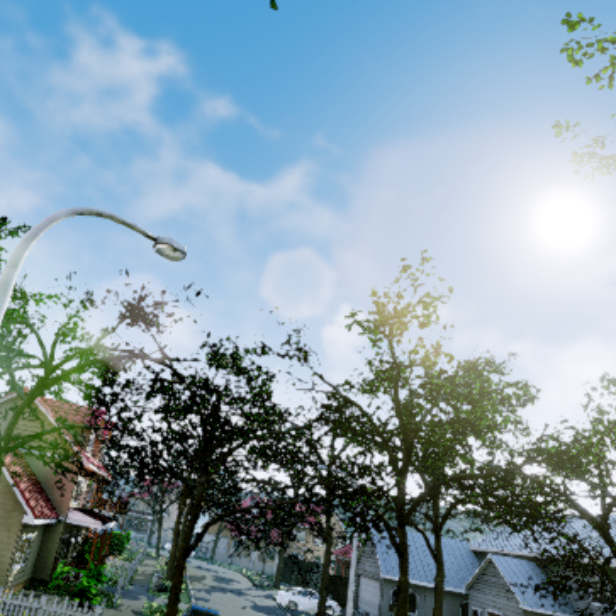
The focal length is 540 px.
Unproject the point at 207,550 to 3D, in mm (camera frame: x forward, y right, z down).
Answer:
(73972, -14425, 33537)

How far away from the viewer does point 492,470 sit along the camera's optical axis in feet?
76.8

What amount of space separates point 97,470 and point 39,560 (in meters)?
6.21

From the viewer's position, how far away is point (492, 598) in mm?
35856

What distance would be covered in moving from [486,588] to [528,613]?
158 inches

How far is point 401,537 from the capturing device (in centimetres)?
2627

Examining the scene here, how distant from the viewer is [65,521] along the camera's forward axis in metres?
27.2

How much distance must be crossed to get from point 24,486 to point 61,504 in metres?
4.25

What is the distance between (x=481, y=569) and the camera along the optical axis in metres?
37.4

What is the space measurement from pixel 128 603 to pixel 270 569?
146 feet

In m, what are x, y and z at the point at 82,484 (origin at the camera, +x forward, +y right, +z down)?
(30.12, -13.34, 10.34)

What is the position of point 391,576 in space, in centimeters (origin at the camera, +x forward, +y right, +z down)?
(3918, 529, 1860)

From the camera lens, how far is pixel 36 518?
22.5 metres

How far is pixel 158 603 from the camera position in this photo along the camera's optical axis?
2978cm

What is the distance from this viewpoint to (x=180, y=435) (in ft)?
140

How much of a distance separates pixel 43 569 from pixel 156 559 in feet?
108

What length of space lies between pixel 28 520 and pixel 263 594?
2914 centimetres

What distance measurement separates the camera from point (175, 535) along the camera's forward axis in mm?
41271
